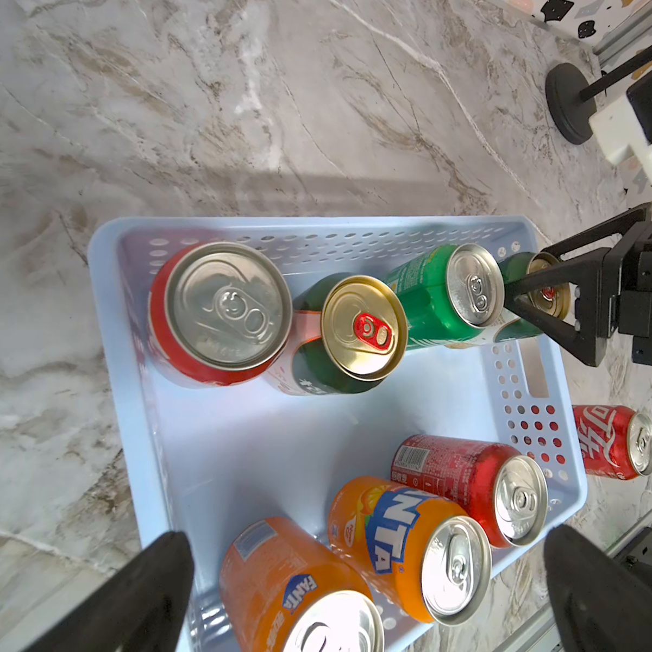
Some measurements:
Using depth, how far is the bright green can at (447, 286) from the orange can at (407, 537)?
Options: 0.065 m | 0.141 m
0.141 m
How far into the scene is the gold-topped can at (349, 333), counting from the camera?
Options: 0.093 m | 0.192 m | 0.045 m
0.192 m
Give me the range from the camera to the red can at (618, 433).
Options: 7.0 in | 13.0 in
13.0 in
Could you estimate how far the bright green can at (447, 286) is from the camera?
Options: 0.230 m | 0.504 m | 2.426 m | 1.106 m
0.230 m
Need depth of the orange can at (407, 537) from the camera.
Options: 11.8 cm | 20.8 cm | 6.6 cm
20.8 cm
